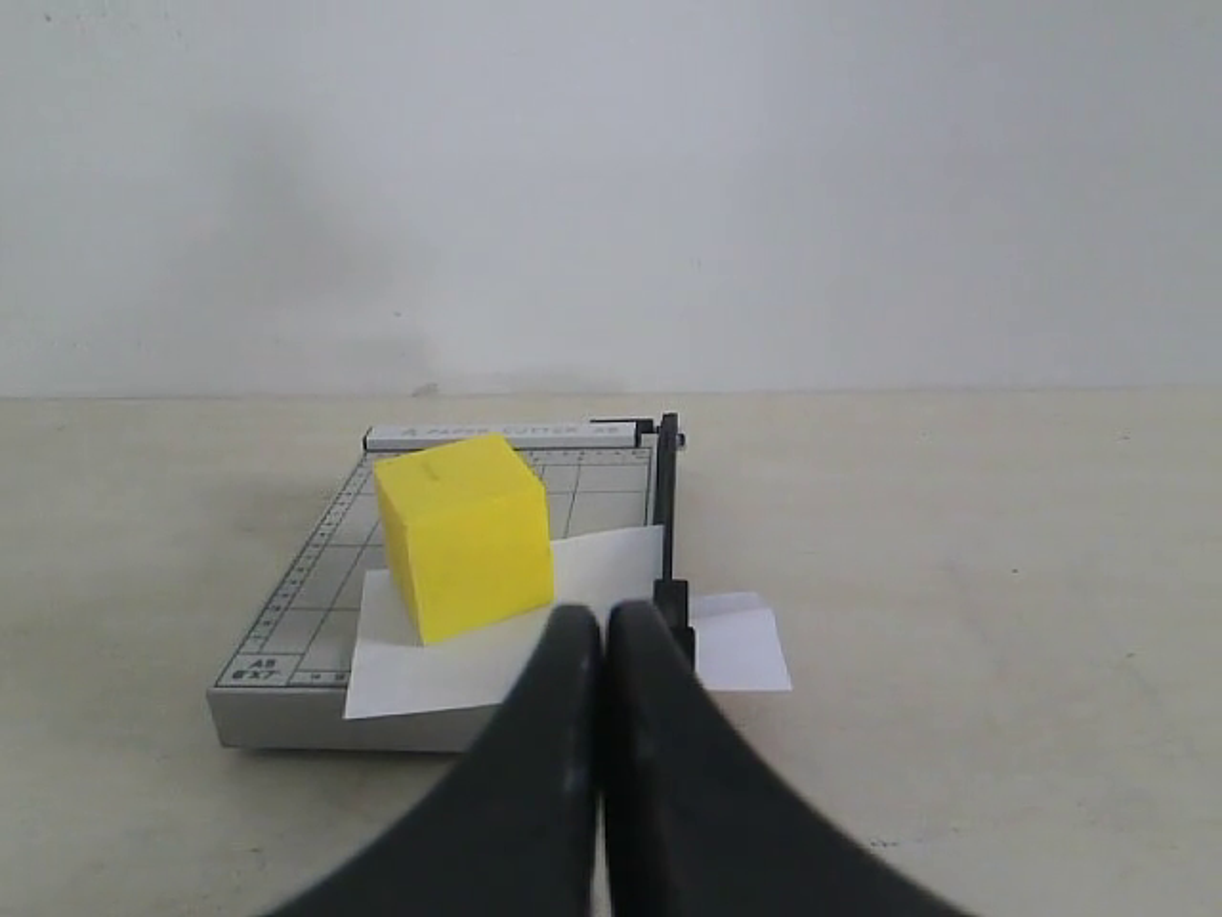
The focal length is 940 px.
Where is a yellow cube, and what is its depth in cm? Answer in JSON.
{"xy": [461, 505], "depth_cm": 38.4}
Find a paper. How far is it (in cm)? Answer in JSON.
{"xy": [604, 568], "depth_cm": 43.9}
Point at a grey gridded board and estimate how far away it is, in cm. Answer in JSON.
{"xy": [277, 692], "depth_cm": 38.2}
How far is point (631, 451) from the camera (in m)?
0.544
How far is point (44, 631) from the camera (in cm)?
49.0
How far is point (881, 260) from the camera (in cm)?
64.1
